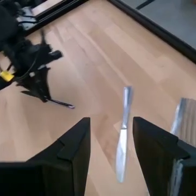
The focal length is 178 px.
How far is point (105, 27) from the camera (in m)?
0.591
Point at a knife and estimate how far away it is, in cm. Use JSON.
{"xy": [123, 130], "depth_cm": 37.7}
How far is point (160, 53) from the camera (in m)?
0.464
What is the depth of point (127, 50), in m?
0.503
